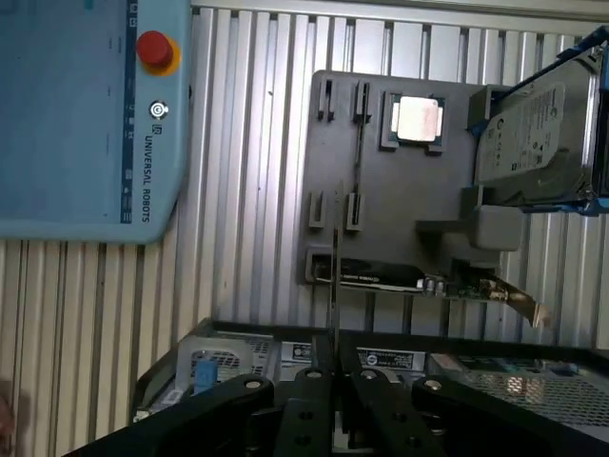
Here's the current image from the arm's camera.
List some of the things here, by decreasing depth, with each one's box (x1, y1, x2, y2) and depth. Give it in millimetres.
1. computer processor: [388, 94, 445, 147], 365 mm
2. hard drive: [475, 49, 603, 209], 281 mm

